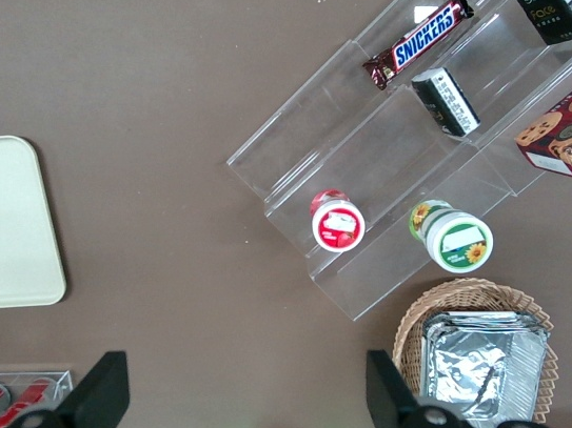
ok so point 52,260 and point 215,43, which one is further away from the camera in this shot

Point 52,260.

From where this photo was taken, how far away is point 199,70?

556 mm.

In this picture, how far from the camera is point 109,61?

555 mm.

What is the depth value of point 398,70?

484 mm.

